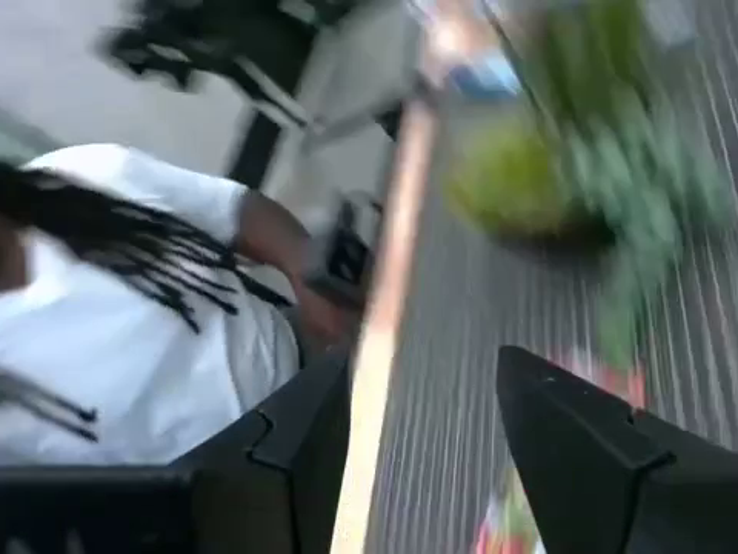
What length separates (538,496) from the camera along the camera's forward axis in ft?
0.27

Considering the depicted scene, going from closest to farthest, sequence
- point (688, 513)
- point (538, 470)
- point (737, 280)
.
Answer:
1. point (688, 513)
2. point (538, 470)
3. point (737, 280)

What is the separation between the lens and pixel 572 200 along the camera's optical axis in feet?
0.71

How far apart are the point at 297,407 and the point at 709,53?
29.1cm

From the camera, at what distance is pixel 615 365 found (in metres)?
0.22

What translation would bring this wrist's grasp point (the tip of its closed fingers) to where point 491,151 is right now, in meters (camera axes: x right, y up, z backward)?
(0.045, 0.078, -0.124)

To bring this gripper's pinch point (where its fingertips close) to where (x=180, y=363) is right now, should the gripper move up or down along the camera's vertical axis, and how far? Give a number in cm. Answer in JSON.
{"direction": "down", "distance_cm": 7.3}

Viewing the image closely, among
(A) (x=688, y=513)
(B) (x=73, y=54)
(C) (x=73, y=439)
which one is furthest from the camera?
(B) (x=73, y=54)

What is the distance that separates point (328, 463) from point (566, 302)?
198 mm

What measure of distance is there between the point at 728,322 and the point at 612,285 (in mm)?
49

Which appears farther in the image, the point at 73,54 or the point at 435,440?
the point at 73,54

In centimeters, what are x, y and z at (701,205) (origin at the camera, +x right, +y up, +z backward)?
(14.9, 3.2, -21.9)

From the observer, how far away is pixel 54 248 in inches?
19.44

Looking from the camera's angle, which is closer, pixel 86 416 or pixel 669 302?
pixel 669 302

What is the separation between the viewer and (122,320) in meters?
0.51

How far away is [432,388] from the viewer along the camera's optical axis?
27.8cm

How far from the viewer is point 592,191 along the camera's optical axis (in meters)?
0.21

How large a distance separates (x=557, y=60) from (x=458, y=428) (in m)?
0.18

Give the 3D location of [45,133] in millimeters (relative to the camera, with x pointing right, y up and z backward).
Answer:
(-1176, 522, -1820)

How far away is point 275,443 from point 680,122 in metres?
0.27

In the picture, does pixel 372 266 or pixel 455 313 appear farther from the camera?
pixel 372 266

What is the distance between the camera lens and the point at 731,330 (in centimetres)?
19.3

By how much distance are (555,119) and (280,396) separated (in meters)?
0.18

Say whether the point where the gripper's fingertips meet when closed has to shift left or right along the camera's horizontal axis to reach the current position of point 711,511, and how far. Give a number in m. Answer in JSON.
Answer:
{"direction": "right", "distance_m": 0.020}

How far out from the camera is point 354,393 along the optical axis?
1.040 feet

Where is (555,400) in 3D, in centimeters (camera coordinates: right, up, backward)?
(2.9, -1.9, -7.7)

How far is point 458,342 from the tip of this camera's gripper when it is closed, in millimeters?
176
